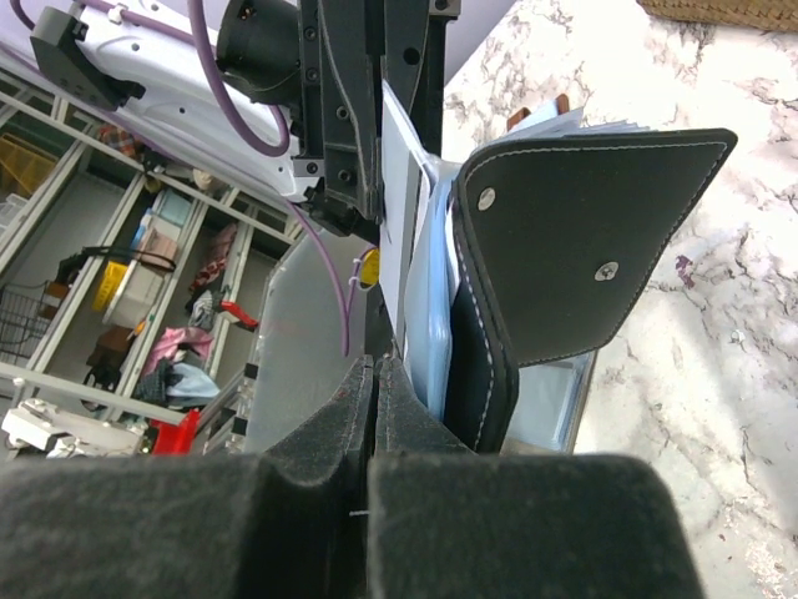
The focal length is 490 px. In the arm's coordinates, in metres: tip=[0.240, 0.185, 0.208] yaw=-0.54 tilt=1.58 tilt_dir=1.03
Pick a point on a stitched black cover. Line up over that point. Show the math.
Stitched black cover: at (586, 202)
Spot straight below the gripper: (701, 501)
Gap right in the image ≈ 0.063 m (measured parallel to the ground, though from here the point appears left of the landing spot)
Gap up in the image ≈ 0.041 m
Image right, in the arm's axes = (cos(yaw), sin(yaw)) = (cos(-0.54), sin(-0.54)) = (0.858, -0.514)
Image up, in the arm's axes = (-sin(yaw), cos(yaw)) = (0.514, 0.858)
Move = gap right × image right + gap up × image up = 0.063 × (0.858, -0.514) + 0.041 × (0.514, 0.858) = (0.075, 0.003) m
Target = tip + move = (0.240, 0.185) + (0.075, 0.003) = (0.315, 0.188) m
Distance to move = √(0.075² + 0.003²) = 0.075 m
Lined up already (within 0.02 m)? 0.075 ≥ 0.02, so no
